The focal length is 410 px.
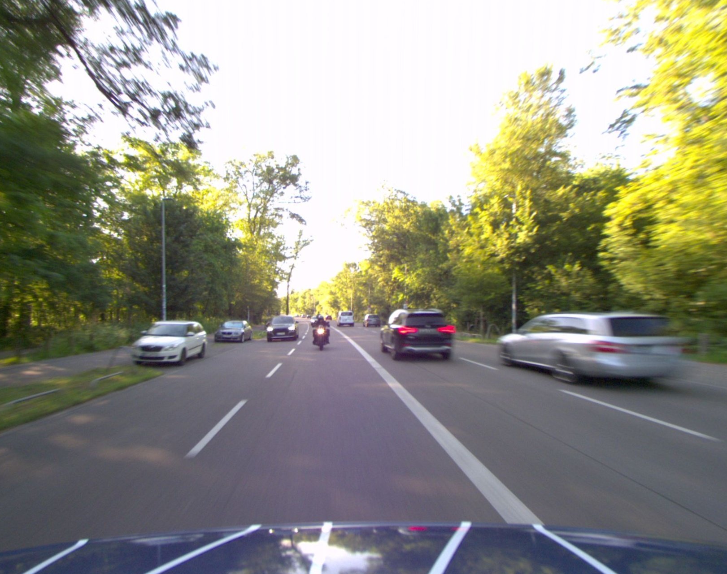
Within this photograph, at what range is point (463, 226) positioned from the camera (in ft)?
88.9

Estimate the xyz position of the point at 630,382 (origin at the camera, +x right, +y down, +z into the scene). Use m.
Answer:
(4.24, 1.58, 6.91)

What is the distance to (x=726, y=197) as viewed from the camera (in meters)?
16.0

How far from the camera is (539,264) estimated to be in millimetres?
25505

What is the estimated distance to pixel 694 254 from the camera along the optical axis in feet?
57.7

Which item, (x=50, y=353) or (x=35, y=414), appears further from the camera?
(x=50, y=353)

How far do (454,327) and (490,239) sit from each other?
1326 centimetres

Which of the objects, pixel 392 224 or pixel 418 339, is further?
pixel 392 224

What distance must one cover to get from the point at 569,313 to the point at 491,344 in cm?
462

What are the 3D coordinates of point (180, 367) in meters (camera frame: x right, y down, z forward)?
(-6.21, 2.70, 12.96)

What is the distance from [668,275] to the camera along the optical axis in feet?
61.6

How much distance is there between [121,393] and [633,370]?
1014cm

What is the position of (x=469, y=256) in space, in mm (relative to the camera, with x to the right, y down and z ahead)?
(5400, -1539, 22444)

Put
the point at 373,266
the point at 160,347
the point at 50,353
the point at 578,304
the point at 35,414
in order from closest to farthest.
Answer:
the point at 35,414 < the point at 160,347 < the point at 50,353 < the point at 578,304 < the point at 373,266

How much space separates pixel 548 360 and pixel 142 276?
992 inches

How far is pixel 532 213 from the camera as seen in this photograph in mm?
27652

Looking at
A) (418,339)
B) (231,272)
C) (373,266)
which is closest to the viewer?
(418,339)

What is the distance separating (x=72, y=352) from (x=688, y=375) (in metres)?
18.5

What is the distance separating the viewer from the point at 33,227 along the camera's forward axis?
1068 cm

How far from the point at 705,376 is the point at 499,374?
4850 millimetres

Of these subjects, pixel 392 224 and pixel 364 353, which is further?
pixel 392 224

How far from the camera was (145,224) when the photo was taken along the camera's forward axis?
2666cm

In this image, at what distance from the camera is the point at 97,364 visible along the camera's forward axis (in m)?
13.4
